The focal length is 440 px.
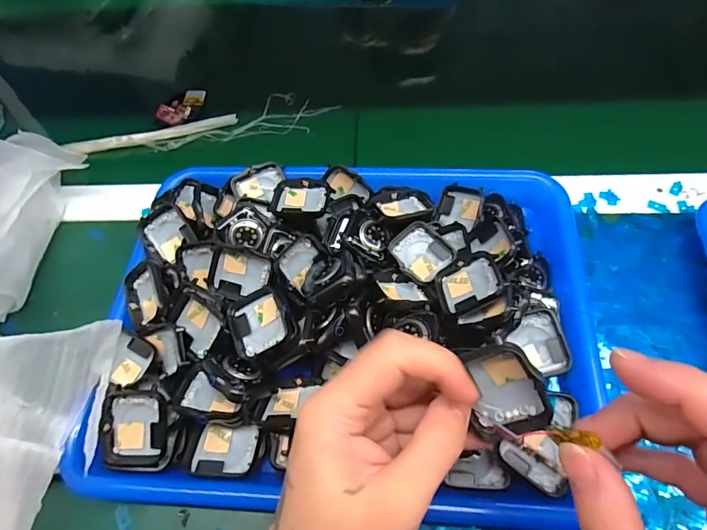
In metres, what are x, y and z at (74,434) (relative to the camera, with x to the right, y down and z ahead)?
(-0.171, 0.104, 0.281)

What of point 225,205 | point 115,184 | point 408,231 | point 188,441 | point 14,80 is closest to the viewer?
point 188,441

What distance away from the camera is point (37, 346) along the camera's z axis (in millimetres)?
270

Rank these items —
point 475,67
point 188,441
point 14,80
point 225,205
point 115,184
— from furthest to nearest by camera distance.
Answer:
point 475,67 → point 14,80 → point 115,184 → point 225,205 → point 188,441

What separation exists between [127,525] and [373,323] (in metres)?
0.198

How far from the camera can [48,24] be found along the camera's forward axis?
72.3 centimetres

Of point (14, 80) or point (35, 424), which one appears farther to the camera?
point (14, 80)

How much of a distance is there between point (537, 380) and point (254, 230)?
224mm

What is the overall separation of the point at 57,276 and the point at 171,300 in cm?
13.7

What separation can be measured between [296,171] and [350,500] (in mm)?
266

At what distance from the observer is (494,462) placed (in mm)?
269

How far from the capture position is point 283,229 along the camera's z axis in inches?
13.16

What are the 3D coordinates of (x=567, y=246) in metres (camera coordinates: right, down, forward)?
(0.158, -0.014, 0.316)

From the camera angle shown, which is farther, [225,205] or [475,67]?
[475,67]

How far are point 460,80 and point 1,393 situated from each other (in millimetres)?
1002

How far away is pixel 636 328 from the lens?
0.306m

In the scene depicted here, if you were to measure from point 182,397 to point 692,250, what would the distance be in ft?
1.266

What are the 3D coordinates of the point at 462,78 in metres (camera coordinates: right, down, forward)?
(0.252, -0.429, 1.006)

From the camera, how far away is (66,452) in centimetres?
27.7

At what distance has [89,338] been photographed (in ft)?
0.933

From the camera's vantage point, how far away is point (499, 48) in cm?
96.9

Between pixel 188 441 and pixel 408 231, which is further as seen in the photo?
pixel 408 231

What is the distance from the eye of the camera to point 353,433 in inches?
6.93
